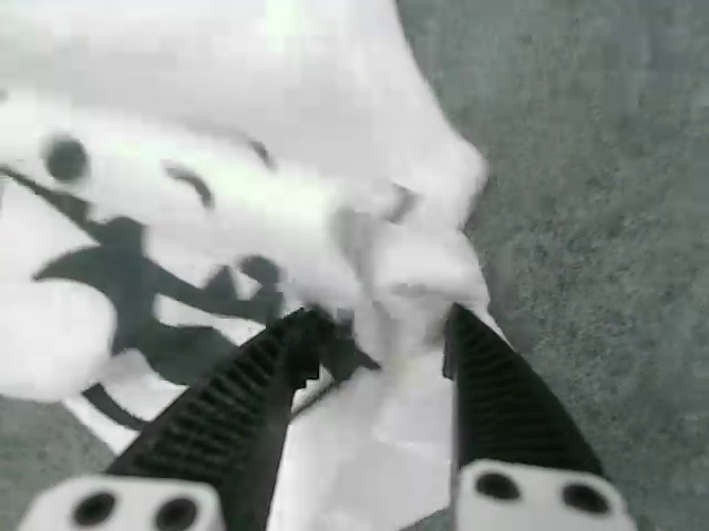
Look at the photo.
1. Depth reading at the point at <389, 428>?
Roughly 15.6 cm
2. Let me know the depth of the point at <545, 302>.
Roughly 16.5 cm
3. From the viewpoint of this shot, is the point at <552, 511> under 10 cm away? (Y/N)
Y
